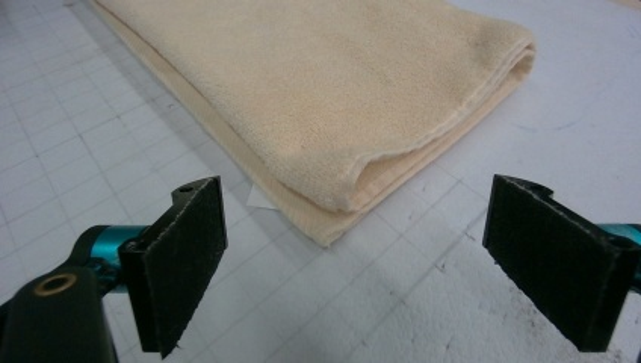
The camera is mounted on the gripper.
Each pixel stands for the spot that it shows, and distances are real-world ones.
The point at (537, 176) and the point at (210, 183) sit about 17.4 cm from each other.
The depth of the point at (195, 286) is 8.2 cm.
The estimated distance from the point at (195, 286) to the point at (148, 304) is 1.8 cm.
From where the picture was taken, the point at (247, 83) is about 18.5 cm away.
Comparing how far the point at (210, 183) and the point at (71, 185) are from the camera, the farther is the point at (71, 185).
